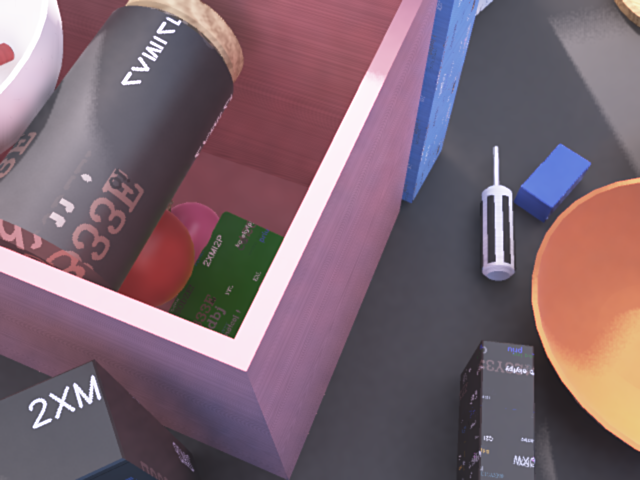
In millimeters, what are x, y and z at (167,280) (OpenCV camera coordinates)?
(-82, 22, 350)

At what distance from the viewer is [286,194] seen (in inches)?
18.73

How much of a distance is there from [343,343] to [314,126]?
0.458 feet

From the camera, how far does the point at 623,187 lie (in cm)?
41.9

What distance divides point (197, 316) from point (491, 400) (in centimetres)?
18.4

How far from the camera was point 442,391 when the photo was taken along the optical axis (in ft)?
1.340

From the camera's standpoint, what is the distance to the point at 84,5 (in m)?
0.399

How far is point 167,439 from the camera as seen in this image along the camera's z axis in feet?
1.051

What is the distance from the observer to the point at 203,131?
12.76 inches

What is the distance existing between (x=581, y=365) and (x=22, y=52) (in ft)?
1.229

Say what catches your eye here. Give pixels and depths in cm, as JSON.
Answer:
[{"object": "jar", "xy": [118, 139], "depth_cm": 28.5}, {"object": "card", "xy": [227, 275], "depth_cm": 41.0}]

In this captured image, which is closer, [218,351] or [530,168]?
[218,351]

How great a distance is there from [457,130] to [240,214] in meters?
0.181

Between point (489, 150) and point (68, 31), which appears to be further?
point (489, 150)

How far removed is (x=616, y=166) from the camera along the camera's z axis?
48.7cm

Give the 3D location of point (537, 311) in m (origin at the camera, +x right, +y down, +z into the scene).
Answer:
(0.127, 0.042, 0.378)

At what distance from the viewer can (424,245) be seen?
458mm

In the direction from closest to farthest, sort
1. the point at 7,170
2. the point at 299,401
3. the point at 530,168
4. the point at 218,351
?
1. the point at 218,351
2. the point at 7,170
3. the point at 299,401
4. the point at 530,168
